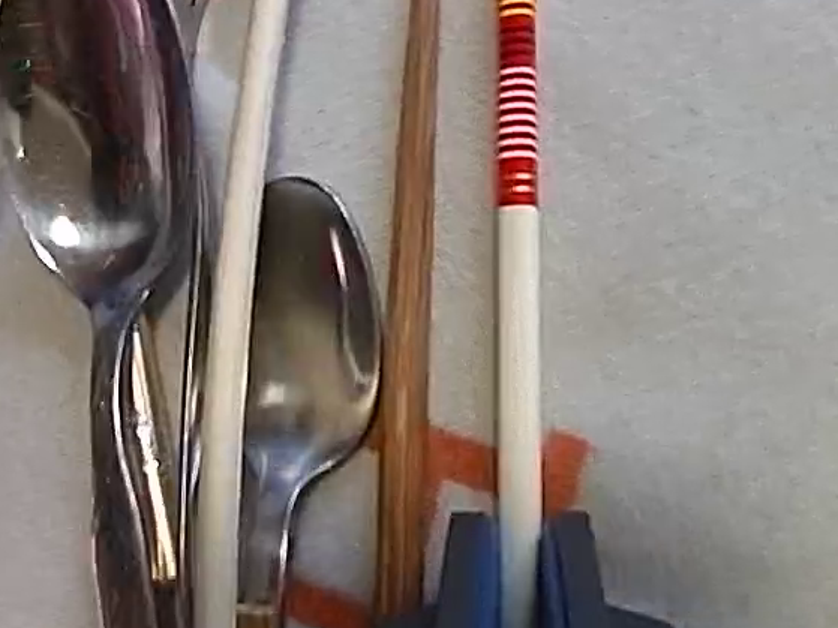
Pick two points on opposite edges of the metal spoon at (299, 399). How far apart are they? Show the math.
Real size ≈ 1.8 cm
Opposite edges: (247, 396), (376, 404)
Size in the image = √((376 − 247)² + (404 − 396)²) = 129 px
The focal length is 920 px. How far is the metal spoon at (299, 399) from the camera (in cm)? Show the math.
Depth = focal length × real size / size in the image = 920 × 1.8 / 129 = 12.8 cm
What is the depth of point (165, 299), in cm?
13.5
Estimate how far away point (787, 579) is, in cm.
11.9
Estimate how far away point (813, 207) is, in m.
0.13
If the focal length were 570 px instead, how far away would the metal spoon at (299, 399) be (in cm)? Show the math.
Depth = focal length × real size / size in the image = 570 × 1.8 / 129 = 8.0 cm
